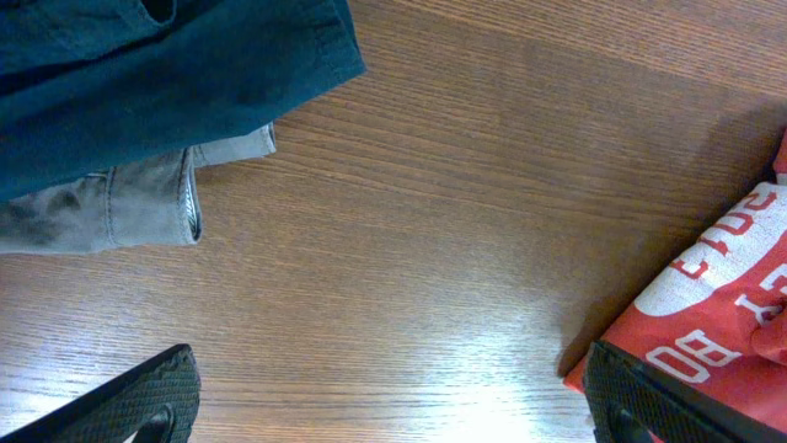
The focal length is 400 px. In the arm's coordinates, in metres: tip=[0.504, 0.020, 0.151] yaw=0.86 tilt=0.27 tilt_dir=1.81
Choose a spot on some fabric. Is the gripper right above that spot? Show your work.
Fabric: at (181, 91)
Going straight down, the gripper lands at: (352, 216)
Error right in the picture ≈ -0.069 m
Error up in the picture ≈ 0.067 m
Picture right, in the arm's axes = (cos(yaw), sin(yaw)) = (cos(0.86), sin(0.86)) = (0.652, 0.758)
Picture up, in the arm's axes = (-sin(yaw), cos(yaw)) = (-0.758, 0.652)
Move = error right * picture right + error up * picture up = -0.069 * (0.652, 0.758) + 0.067 * (-0.758, 0.652) = (-0.096, -0.009) m
Goal = tip + move = (0.504, 0.020) + (-0.096, -0.009) = (0.408, 0.011) m
Length of the move = sqrt((-0.096)^2 + (-0.009)^2) = 0.096 m
Lined up (within 0.02 m)? 0.096 >= 0.02, so no
